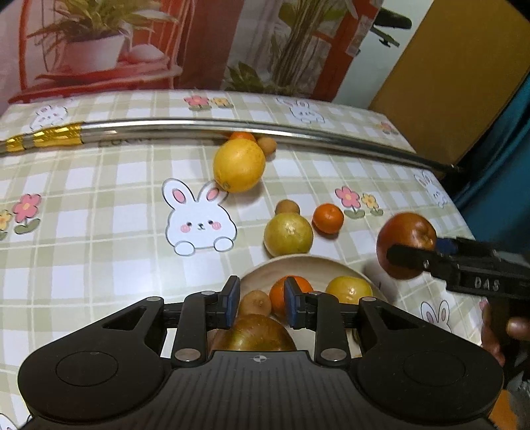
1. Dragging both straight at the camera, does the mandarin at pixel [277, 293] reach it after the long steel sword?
no
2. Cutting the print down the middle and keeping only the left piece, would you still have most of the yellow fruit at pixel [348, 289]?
no
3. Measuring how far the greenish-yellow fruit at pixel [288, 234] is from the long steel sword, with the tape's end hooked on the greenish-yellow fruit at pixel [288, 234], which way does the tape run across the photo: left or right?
left
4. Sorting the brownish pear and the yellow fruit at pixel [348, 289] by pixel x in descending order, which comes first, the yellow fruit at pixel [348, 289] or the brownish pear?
the yellow fruit
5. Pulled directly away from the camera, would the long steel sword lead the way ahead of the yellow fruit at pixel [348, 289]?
yes
